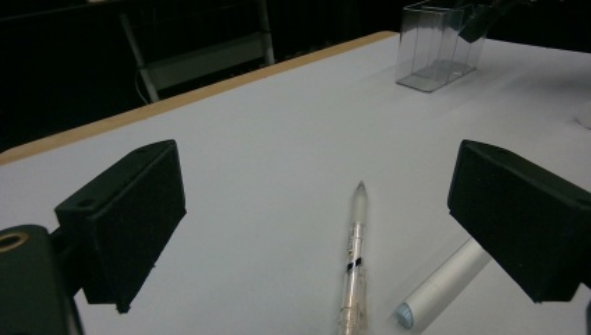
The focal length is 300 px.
[request] The white tube @ 441,284 and point 268,321: distance (cm)?
[reply] 11.0 cm
[request] Point 431,137 and point 572,161: distance (cm)?
[reply] 12.3 cm
[request] Point 127,140 and point 78,130: distance (cm)?
[reply] 14.1 cm
[request] Point 32,279 and point 137,200: distance (cm)?
[reply] 2.5 cm
[request] Estimate how far from the lens the white tube @ 441,284 is. Report lengths in cm.
[reply] 18.8 cm
[request] camera to point 431,137 distance pls
Report lengths in cm.
[reply] 33.1 cm
[request] How far into the scene is point 268,321, counting from the camera (cm)?
[reply] 18.7 cm
